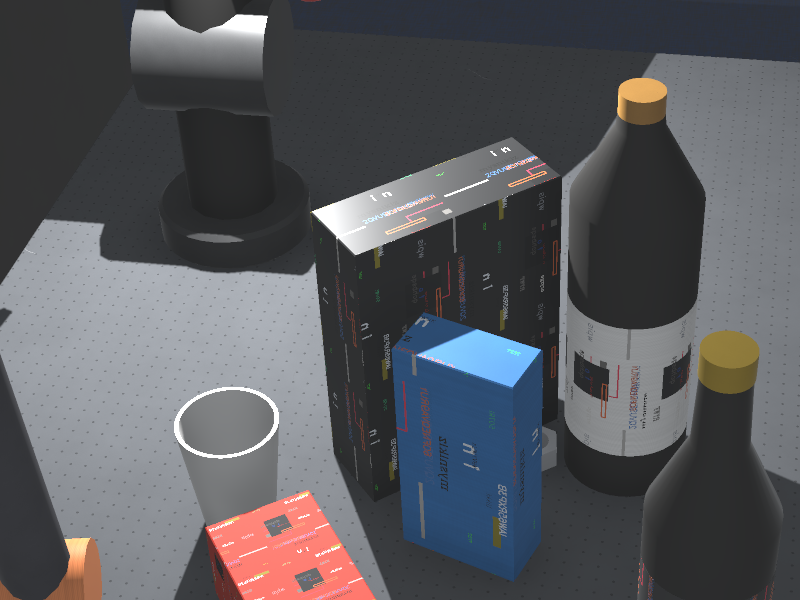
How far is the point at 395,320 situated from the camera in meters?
1.088

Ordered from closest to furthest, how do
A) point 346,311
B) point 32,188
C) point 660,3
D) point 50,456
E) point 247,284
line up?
point 346,311, point 50,456, point 247,284, point 32,188, point 660,3

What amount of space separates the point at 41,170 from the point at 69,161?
0.069m

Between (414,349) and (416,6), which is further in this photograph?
(416,6)

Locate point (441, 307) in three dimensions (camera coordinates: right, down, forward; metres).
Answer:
(0.028, 0.005, 1.104)

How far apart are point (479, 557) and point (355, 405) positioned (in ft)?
0.444

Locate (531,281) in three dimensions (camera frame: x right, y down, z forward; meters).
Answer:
(0.092, -0.013, 1.138)

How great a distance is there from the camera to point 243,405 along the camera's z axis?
44.97 inches

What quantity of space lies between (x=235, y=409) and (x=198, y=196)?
1.014 feet

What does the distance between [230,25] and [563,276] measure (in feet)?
1.138

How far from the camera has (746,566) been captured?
87.6 centimetres

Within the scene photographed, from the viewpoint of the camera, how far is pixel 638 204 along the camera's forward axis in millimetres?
1022

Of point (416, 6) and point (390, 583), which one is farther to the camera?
point (416, 6)

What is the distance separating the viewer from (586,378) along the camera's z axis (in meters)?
1.118

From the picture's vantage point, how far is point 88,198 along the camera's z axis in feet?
4.922

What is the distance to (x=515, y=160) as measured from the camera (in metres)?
1.116

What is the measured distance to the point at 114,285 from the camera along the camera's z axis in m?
1.394
